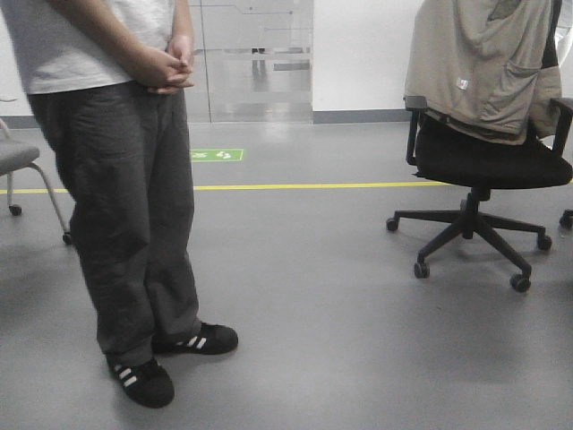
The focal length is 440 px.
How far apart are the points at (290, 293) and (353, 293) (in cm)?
22.9
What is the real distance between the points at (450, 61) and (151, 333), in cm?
149.8
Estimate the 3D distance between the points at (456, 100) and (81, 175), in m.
1.43
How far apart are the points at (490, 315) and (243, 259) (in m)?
0.95
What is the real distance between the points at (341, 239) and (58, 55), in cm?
134.4
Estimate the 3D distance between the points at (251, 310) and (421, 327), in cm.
57.3
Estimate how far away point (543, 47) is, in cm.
167.5
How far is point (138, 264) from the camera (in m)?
1.10
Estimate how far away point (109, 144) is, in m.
0.94
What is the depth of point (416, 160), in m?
1.59
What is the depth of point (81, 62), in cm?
87.0
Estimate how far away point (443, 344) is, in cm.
138.2
